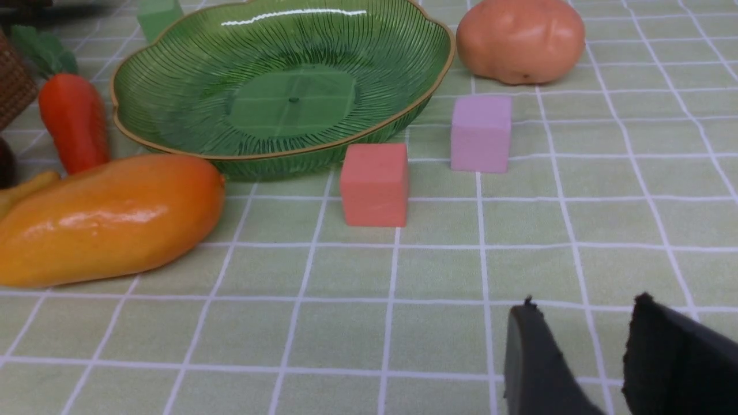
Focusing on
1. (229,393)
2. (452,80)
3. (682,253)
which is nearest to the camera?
(229,393)

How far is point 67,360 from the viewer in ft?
0.853

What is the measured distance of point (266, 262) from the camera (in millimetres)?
295

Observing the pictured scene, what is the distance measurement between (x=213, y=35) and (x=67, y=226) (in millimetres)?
251

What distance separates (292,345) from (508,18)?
0.264 metres

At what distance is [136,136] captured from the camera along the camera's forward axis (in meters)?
0.329

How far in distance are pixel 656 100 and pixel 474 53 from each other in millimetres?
132

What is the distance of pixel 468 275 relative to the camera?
27.4 centimetres

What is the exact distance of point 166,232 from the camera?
266 millimetres

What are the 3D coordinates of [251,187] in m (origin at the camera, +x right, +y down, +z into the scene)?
(-0.084, -0.019, 0.342)

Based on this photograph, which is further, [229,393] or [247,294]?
[247,294]

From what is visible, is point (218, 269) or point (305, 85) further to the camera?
point (305, 85)

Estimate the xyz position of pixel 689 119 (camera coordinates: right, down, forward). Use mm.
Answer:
(206, -65, 350)

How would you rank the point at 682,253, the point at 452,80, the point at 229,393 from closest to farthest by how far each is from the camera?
the point at 229,393 → the point at 682,253 → the point at 452,80

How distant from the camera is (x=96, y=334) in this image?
0.270 metres

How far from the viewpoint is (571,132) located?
35.3cm

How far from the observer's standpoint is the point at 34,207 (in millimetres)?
262

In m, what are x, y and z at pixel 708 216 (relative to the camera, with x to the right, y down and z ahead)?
(0.180, 0.000, 0.288)

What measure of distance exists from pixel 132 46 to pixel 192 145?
0.672 ft

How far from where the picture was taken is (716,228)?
11.06 inches

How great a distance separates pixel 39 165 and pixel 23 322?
0.492ft

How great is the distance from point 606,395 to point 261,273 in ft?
0.591

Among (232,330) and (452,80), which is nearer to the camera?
(232,330)
